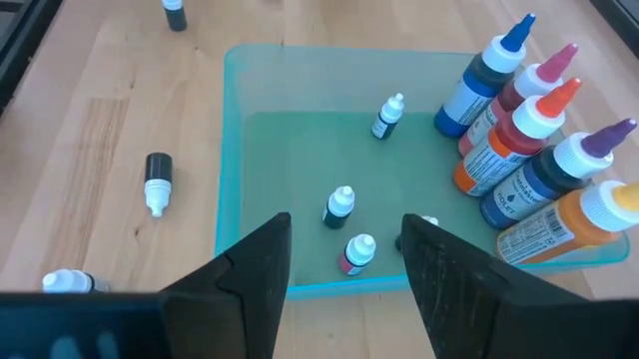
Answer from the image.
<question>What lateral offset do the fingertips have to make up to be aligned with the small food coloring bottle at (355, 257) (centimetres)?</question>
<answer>right 1.4 cm</answer>
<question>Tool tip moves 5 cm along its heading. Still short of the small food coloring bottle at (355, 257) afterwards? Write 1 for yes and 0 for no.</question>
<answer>1</answer>
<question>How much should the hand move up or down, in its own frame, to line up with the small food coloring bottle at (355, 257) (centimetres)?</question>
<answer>down 6.5 cm</answer>
